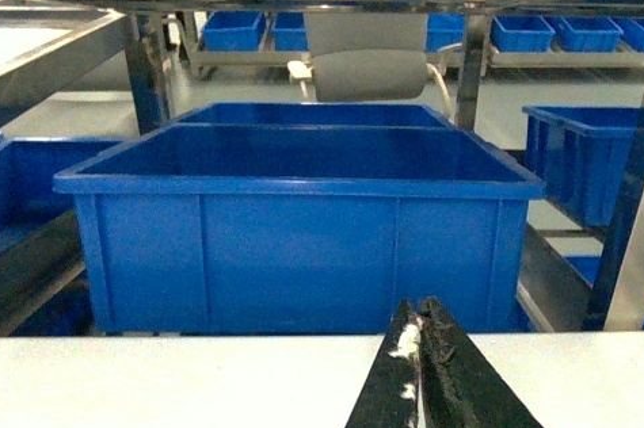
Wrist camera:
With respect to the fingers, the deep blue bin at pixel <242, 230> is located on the left.
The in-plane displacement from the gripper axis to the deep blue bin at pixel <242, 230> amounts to 12.7 cm left and 22.7 cm down.
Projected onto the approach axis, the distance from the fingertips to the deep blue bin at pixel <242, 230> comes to 35.8 cm.
